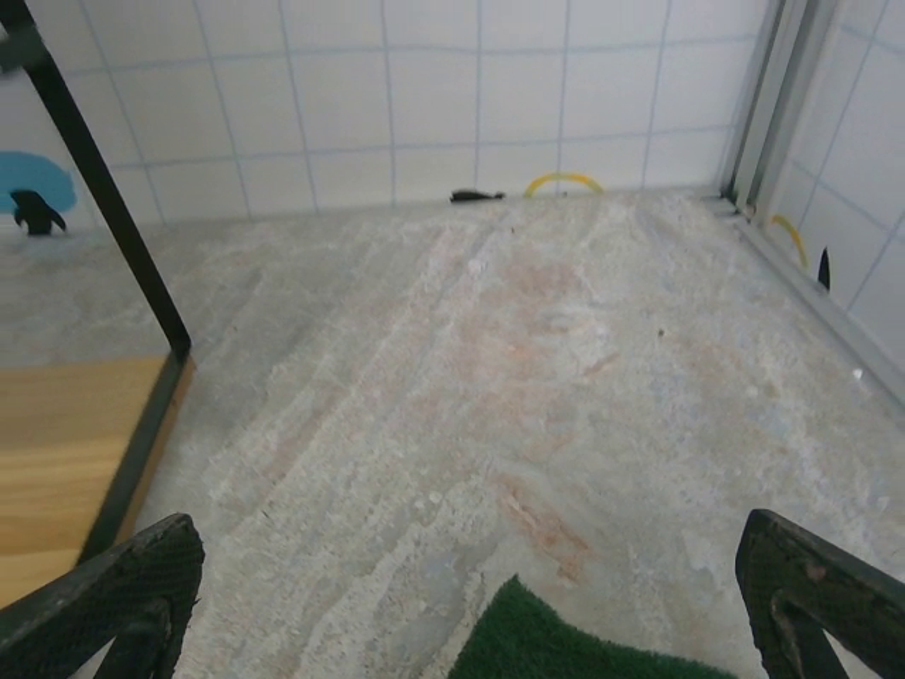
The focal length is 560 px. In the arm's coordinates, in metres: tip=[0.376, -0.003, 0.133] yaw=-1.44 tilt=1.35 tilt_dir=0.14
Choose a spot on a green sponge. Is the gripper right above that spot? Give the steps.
Green sponge: at (593, 647)
Where the gripper would land: below the picture
Gap right in the picture ≈ 0.035 m
Gap up in the picture ≈ 0.022 m
Picture right, in the arm's axes = (cos(yaw), sin(yaw)) = (cos(-1.44), sin(-1.44)) = (0.130, -0.991)
Picture up, in the arm's axes = (-sin(yaw), cos(yaw)) = (0.991, 0.130)
Move = gap right × picture right + gap up × picture up = 0.035 × (0.130, -0.991) + 0.022 × (0.991, 0.130) = (0.026, -0.032) m
New position = tip + move = (0.376, -0.003) + (0.026, -0.032) = (0.402, -0.035) m
Length of the move = √(0.026² + (-0.032)²) = 0.041 m
Lined up (within 0.02 m)? 0.041 ≥ 0.02, so no
